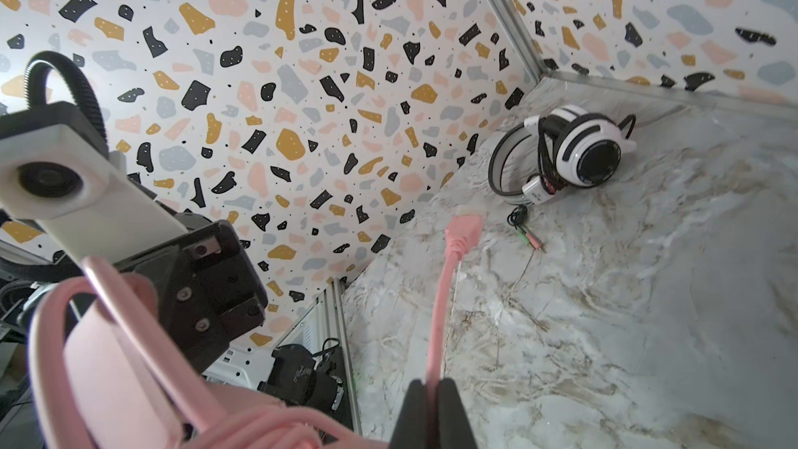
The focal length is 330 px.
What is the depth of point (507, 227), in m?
0.59
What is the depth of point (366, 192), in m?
0.83
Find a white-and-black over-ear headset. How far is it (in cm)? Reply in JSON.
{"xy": [589, 141], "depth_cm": 45.9}
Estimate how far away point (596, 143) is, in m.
0.46
